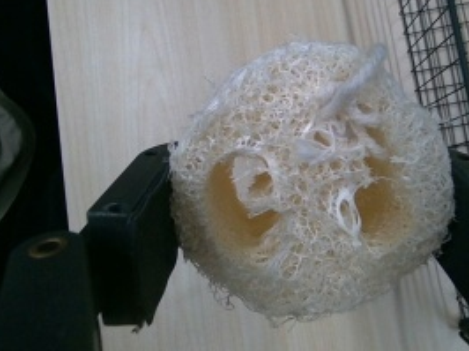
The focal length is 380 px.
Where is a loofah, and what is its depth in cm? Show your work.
Pixel: (312, 201)
Edge pixels: (194, 262), (418, 106)
Span in the image = √((418 - 194)² + (262 - 106)²) = 273 px
Physical span ≈ 5.4 cm
Distance = focal length × physical span / span in the image = 380 × 5.4 / 273 = 7.5 cm
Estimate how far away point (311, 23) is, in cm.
26.1
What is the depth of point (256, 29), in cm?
26.3
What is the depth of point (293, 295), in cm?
7.3
